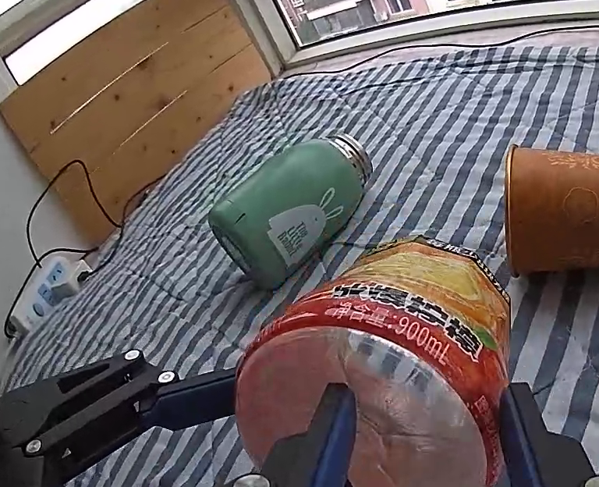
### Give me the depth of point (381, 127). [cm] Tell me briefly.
48.3 centimeters or so.

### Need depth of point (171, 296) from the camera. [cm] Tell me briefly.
Depth: 43.5 centimeters.

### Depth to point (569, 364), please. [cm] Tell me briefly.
It's 19.4 centimeters away.

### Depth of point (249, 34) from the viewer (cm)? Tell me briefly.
86.5 centimeters, roughly.

